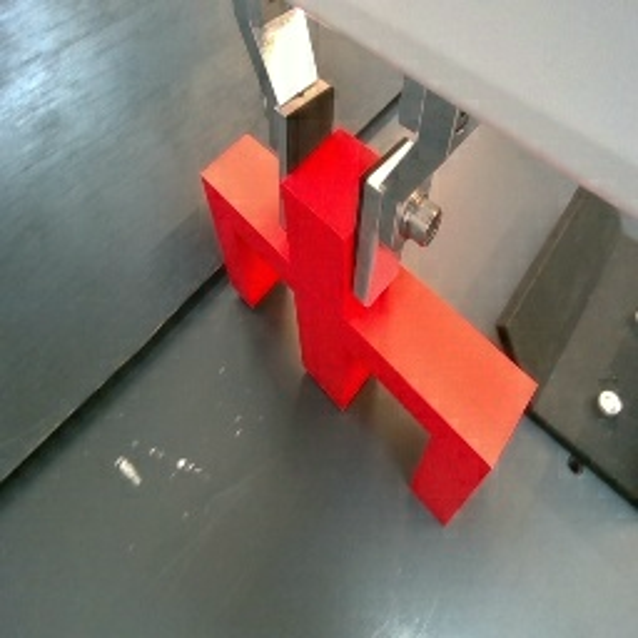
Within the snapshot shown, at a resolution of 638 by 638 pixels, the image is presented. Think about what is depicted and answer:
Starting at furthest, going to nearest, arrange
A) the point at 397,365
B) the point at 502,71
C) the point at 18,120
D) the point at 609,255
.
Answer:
the point at 609,255 → the point at 18,120 → the point at 397,365 → the point at 502,71

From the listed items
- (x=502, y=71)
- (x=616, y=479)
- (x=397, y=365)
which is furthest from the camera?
(x=616, y=479)

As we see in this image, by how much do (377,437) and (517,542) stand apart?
7.1 cm

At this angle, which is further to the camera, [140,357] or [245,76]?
[245,76]

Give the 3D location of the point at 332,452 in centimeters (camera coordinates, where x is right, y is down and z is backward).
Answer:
(1.1, 5.0, -19.7)

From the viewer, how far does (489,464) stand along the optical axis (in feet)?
0.435

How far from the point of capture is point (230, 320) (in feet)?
0.778

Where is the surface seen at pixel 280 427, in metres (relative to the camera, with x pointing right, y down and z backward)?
(-0.016, 0.042, -0.205)

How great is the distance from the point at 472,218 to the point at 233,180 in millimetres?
162

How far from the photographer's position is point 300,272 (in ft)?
0.556

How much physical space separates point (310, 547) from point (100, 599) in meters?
0.096

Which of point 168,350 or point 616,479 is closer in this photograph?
point 616,479

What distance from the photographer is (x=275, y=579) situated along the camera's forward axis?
0.173 m

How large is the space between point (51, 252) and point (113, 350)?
0.049m

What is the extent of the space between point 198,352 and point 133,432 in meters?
0.047

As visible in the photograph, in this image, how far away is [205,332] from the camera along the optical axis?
23.4cm

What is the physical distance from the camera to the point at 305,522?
183 millimetres

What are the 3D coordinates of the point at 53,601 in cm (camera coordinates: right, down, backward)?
(-11.6, 9.5, -17.4)

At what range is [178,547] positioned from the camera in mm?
181

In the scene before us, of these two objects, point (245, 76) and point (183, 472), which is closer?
point (183, 472)

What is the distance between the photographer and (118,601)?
0.173 metres

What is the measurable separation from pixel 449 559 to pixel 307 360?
9.8 cm

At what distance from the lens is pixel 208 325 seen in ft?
0.777
